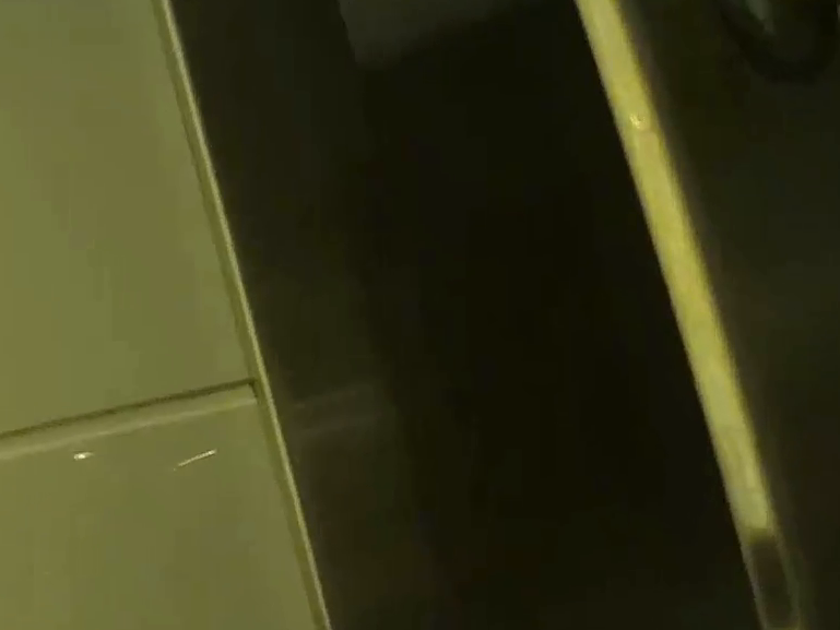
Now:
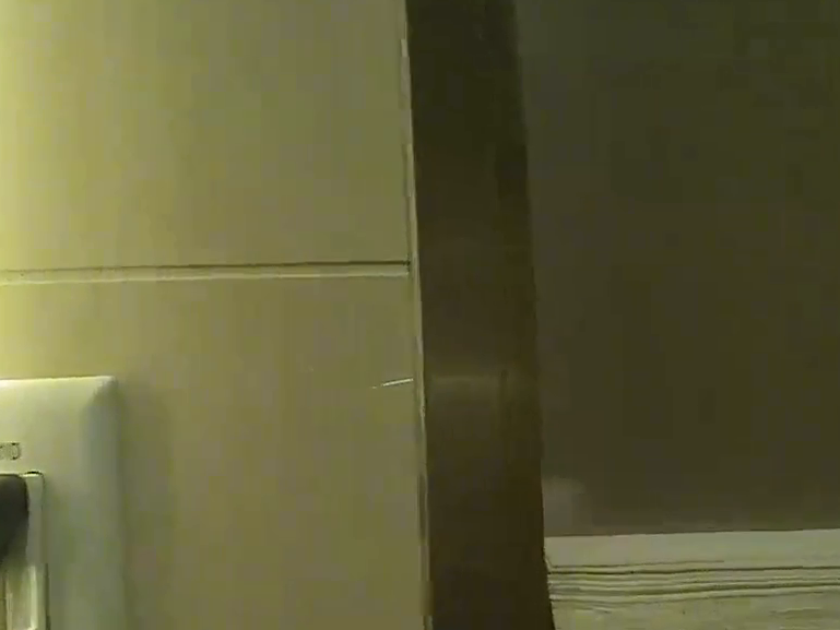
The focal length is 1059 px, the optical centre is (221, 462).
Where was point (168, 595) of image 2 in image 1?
out of view
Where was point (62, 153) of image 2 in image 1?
out of view
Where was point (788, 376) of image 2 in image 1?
hidden
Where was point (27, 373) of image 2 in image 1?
out of view
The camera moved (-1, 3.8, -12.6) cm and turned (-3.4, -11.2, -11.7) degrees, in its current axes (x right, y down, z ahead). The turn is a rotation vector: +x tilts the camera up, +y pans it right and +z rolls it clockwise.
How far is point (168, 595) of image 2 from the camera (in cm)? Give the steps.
Match in image 1: out of view, so can't triangulate
Estimated depth ≈ 29.8 cm
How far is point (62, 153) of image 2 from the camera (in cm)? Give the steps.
Match in image 1: out of view, so can't triangulate
Estimated depth ≈ 30.3 cm
